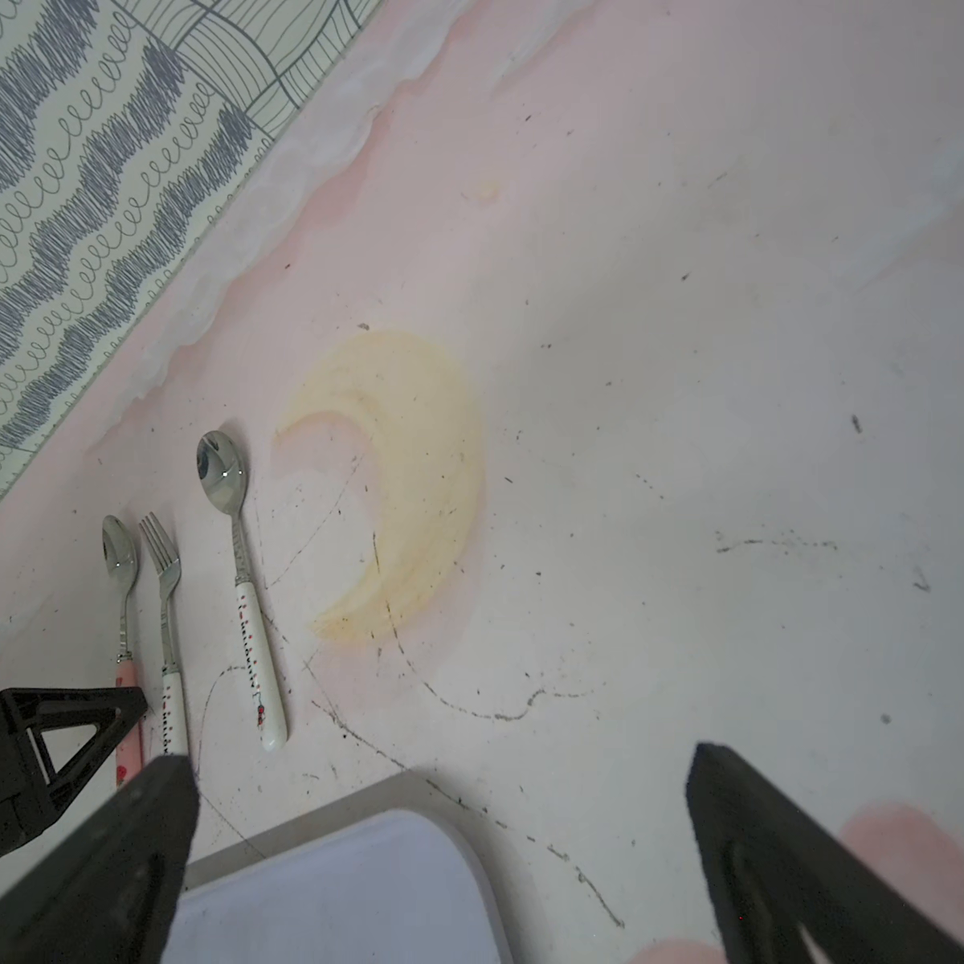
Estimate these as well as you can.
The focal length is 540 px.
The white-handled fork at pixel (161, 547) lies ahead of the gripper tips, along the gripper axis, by 24.5 cm.
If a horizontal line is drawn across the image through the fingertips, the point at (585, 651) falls above it.
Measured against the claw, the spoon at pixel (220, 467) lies left.
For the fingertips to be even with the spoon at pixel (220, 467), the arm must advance 23.0 cm.
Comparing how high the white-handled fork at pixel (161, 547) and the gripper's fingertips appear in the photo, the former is higher.
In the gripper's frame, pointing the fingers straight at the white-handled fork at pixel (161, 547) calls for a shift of 19.0 cm left and 12.0 cm down.
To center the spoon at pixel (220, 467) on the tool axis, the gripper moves 13.2 cm left and 5.5 cm down.
